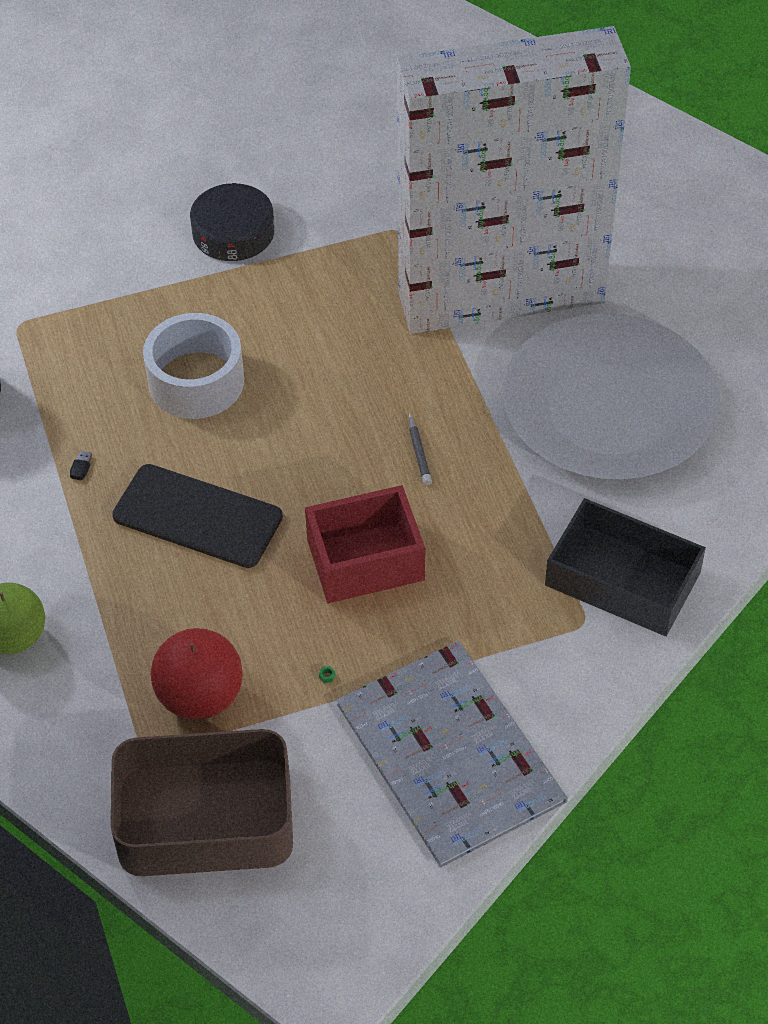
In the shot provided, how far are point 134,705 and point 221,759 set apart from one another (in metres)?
0.099

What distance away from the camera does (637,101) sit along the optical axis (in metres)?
2.174

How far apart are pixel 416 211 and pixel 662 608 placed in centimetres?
43.3

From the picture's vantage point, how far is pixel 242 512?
183.6 cm

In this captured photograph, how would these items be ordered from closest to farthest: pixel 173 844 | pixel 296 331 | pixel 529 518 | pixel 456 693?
pixel 173 844, pixel 456 693, pixel 529 518, pixel 296 331

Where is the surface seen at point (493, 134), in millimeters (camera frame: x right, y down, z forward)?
(98, -338, 1783)

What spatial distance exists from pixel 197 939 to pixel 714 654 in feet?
4.031

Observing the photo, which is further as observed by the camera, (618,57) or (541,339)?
(541,339)

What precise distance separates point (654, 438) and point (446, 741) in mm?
389

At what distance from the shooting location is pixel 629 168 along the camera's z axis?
6.928 feet

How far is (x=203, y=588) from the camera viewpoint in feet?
5.893

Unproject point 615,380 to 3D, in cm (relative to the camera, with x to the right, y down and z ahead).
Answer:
(22.4, -12.7, 193.2)

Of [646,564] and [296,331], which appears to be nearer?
[646,564]

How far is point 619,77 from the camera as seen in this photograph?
1.758 meters

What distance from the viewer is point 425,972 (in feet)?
5.192

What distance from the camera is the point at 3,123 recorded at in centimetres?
216.5

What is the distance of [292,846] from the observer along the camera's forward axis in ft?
5.375
